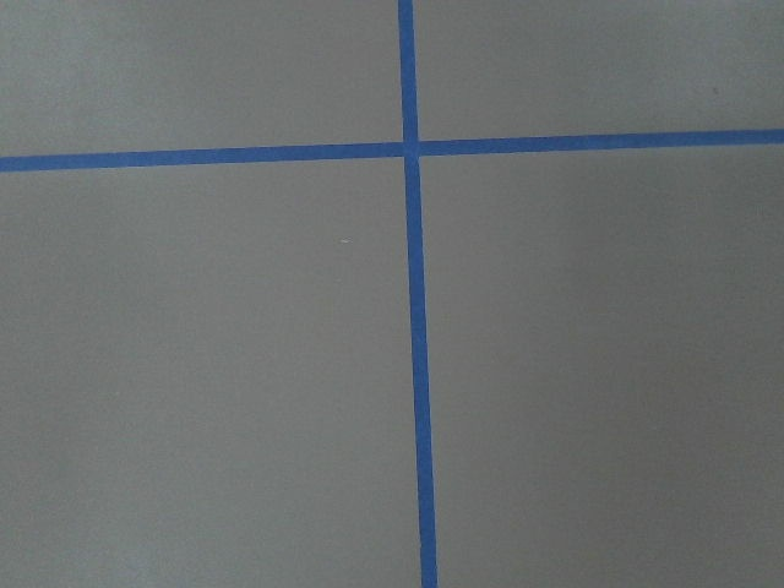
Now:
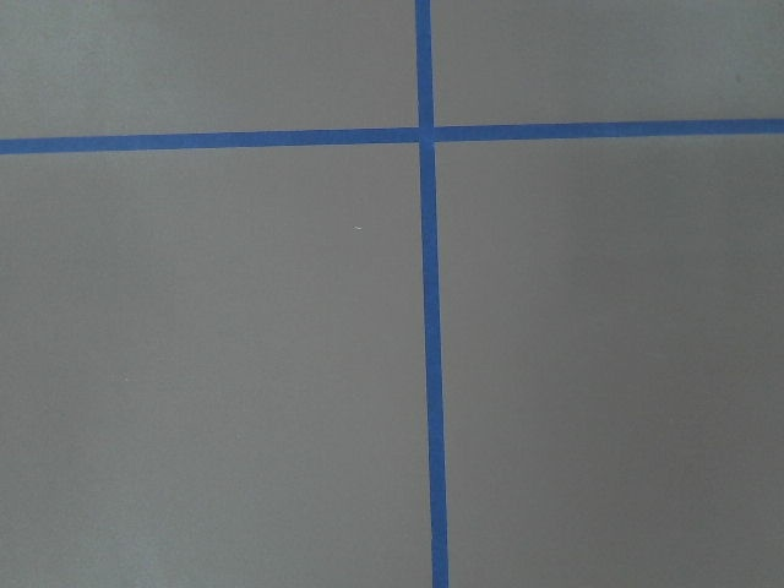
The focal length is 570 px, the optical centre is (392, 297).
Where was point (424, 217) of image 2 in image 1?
[410, 230]
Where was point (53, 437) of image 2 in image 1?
[45, 451]
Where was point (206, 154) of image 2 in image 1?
[195, 170]
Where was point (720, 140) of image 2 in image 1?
[699, 151]
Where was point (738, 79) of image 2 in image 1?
[715, 91]
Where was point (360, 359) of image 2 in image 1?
[348, 370]
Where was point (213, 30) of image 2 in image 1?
[201, 48]
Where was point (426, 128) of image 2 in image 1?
[411, 142]
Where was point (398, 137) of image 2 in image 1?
[384, 152]
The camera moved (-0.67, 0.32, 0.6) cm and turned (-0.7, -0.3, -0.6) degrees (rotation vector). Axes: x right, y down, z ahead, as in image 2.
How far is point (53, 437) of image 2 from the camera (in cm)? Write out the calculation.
Match in image 1: (45, 451)
Lens distortion: small
With the camera's turn undone = (45, 451) rotated by (0.7, 0.3, 0.6) degrees = (49, 439)
Parallax in x = 49 − 53 = -4 px, too small to triangulate
Estimated depth ≈ 36.2 cm
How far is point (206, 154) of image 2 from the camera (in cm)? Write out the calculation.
Match in image 1: (195, 170)
Lens distortion: small
With the camera's turn undone = (195, 170) rotated by (0.7, 0.3, 0.6) degrees = (199, 161)
Parallax in x = 199 − 206 = -7 px, too small to triangulate
Estimated depth ≈ 36.9 cm
